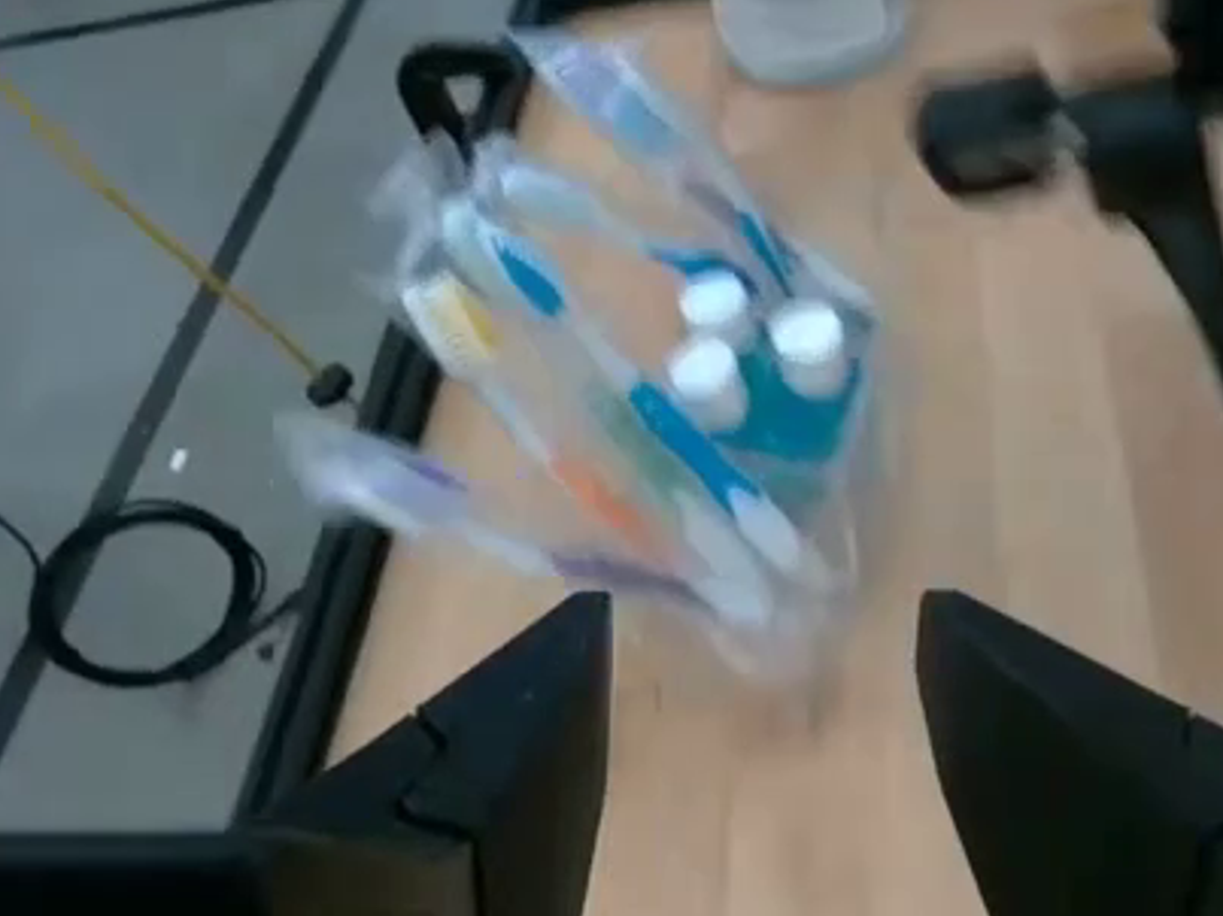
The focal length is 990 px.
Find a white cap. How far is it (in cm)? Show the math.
Position in the image: (705, 371)
Edge pixels: (693, 342), (722, 428)
Span in the image = √((722 - 693)² + (428 - 342)²) = 91 px
Actual span ≈ 2.9 cm
Depth = focal length · actual span / span in the image = 990 · 2.9 / 91 = 31.5 cm
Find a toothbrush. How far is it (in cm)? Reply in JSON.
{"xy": [496, 259], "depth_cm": 25.3}
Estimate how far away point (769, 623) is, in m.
0.318
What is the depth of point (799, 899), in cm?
31.0
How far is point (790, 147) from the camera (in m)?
0.507
